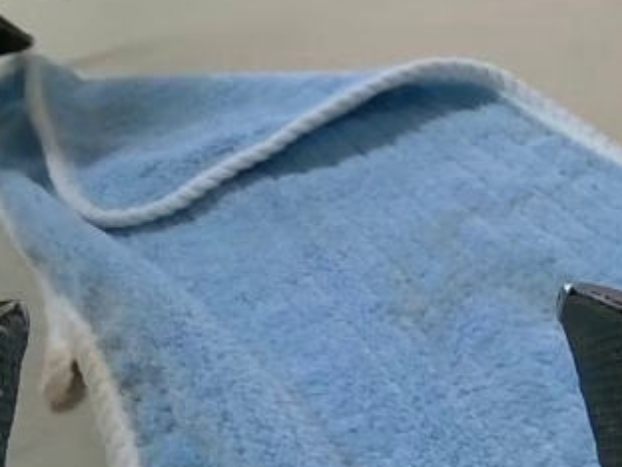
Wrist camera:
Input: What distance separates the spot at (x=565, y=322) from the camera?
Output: 0.11 meters
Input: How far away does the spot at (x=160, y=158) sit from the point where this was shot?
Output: 0.31 meters
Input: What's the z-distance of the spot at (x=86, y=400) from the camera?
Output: 0.23 meters
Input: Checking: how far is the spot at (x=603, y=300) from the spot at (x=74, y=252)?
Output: 0.21 meters
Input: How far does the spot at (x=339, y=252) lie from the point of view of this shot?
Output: 0.26 meters
